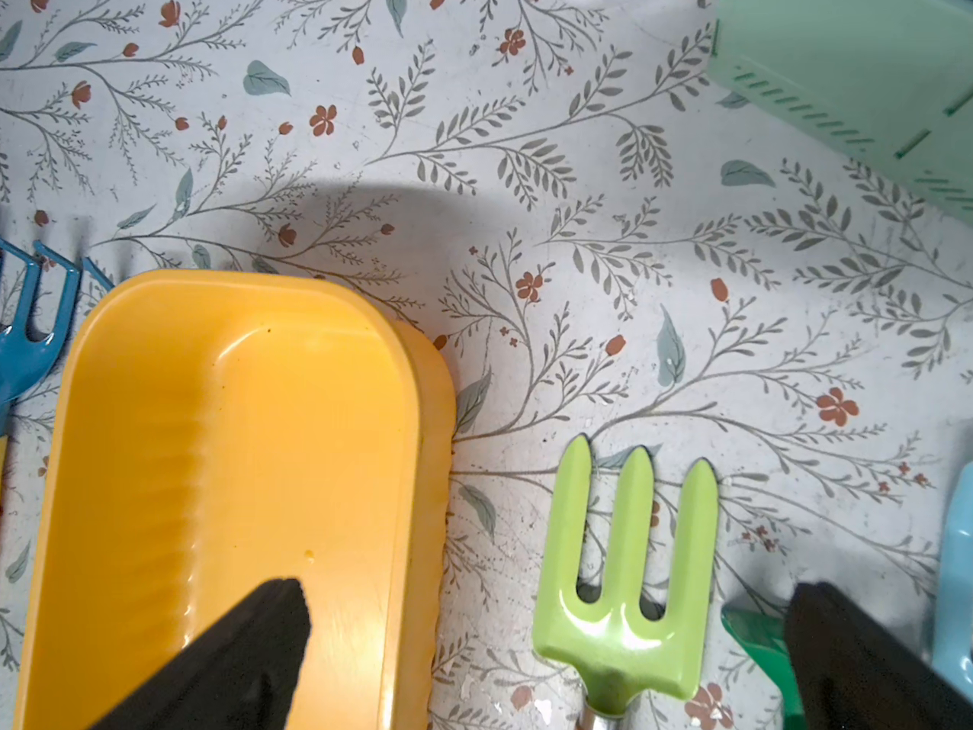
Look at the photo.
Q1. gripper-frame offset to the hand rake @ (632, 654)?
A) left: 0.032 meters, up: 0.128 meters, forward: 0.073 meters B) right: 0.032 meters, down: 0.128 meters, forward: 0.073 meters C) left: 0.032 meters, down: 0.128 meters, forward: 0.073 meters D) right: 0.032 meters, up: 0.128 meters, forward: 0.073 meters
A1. B

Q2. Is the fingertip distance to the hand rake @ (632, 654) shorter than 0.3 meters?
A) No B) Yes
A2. B

